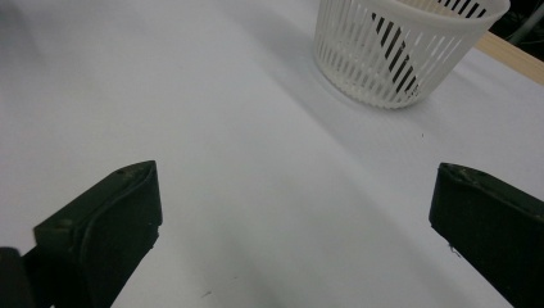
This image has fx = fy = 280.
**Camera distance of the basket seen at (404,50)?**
Its depth is about 0.201m.

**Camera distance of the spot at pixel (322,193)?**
Its depth is about 0.208m.

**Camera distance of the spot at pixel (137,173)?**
Its depth is about 0.076m.

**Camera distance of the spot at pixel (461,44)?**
Its depth is about 0.199m.

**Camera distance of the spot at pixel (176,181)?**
Its depth is about 0.204m.

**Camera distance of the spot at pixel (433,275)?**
Its depth is about 0.181m.

